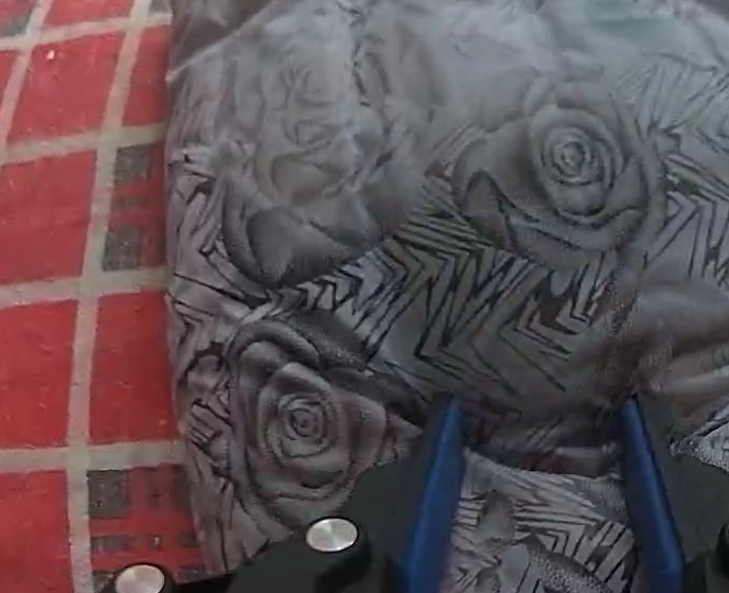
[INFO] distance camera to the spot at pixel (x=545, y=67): 12.6 centimeters
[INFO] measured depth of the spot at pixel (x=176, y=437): 18.1 centimeters
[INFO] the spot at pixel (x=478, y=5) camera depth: 13.6 centimeters
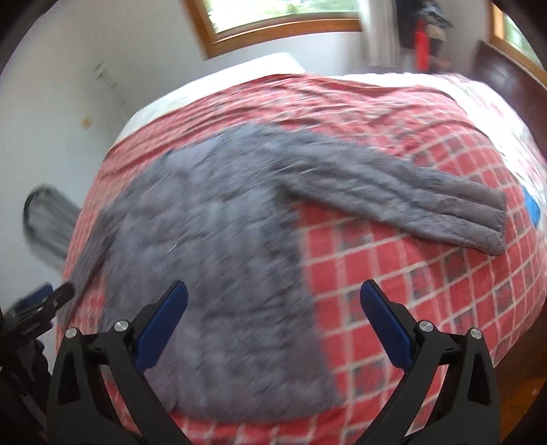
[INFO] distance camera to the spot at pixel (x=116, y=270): 32.5 centimeters
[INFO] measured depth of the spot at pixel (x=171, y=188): 39.8 centimeters
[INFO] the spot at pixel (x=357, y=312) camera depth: 23.0 centimeters
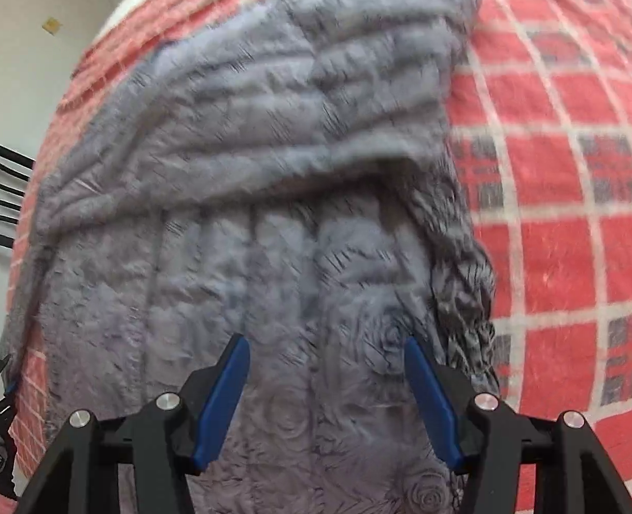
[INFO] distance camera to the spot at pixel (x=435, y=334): 12.1 centimeters
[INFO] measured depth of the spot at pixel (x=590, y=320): 10.6 centimeters
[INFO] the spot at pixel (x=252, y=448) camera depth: 13.7 centimeters
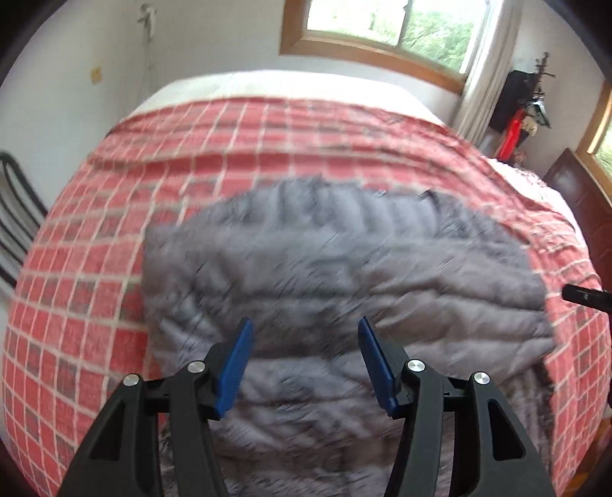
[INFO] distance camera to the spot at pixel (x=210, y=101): 45.7 centimeters
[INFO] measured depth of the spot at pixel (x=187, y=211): 25.3 centimeters
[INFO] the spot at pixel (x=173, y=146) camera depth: 33.2 centimeters
